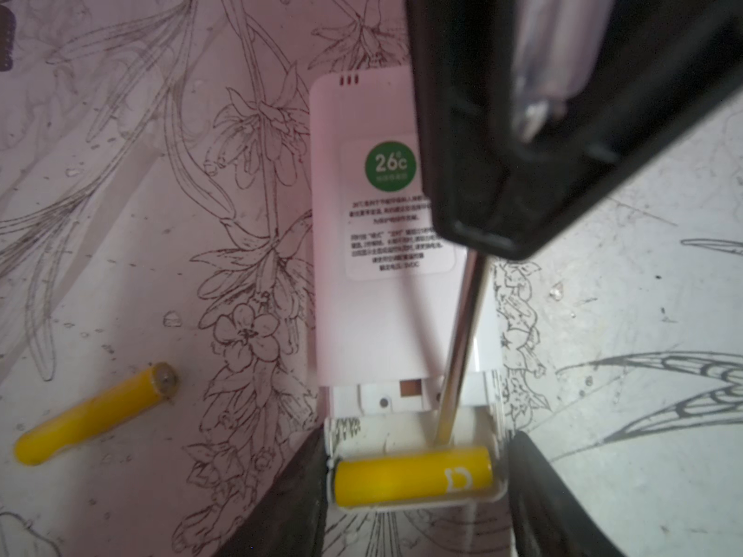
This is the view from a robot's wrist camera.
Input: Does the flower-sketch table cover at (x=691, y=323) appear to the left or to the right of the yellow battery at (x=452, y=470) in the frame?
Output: Right.
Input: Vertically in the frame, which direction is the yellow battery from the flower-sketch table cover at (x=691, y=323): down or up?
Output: Down.
